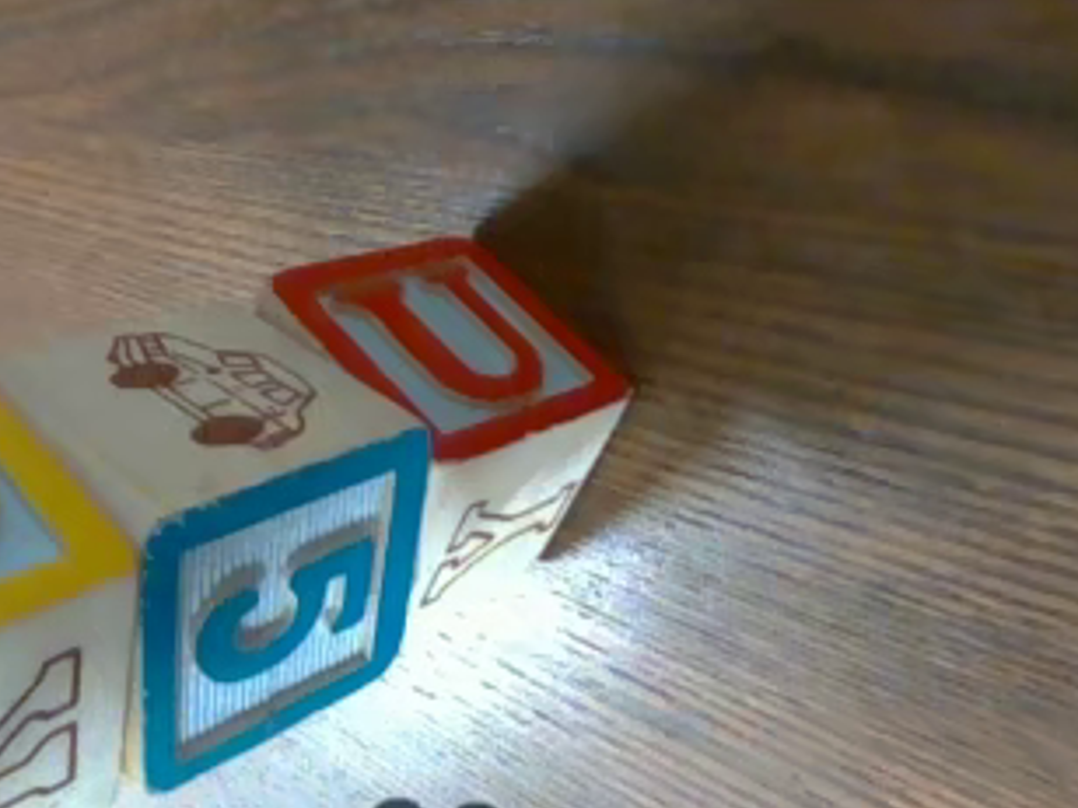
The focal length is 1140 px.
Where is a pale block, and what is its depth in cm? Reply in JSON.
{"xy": [243, 449], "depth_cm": 9.4}
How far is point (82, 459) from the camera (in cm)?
9.0
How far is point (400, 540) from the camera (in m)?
0.106
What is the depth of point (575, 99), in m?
0.119
